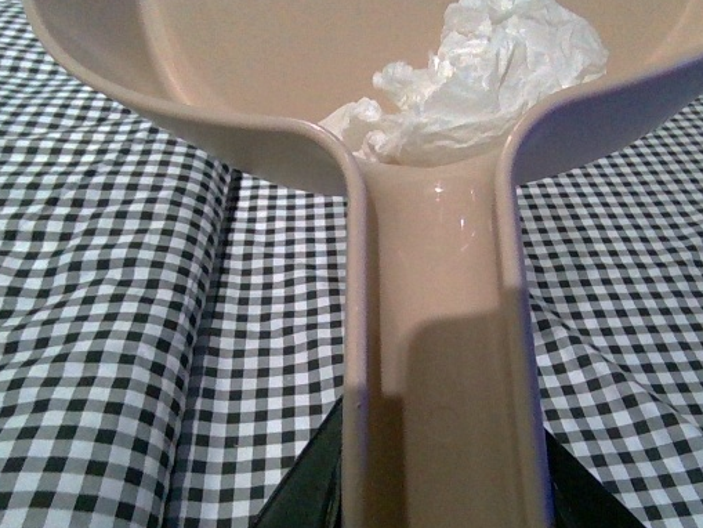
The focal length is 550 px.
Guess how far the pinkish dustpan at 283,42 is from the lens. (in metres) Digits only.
0.189

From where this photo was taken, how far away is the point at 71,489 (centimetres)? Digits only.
29.4

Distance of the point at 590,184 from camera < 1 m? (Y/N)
Y.

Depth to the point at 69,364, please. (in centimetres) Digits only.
35.9

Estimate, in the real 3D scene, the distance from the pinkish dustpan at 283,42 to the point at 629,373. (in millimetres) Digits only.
386

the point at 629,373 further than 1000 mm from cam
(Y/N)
N.

